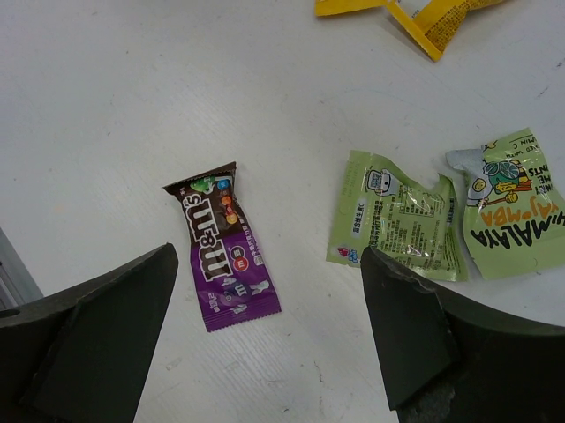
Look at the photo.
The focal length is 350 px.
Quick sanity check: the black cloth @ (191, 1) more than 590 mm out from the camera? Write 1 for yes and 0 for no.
Not in this picture.
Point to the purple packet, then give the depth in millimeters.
(225, 256), 275 mm
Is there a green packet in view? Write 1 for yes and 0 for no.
1
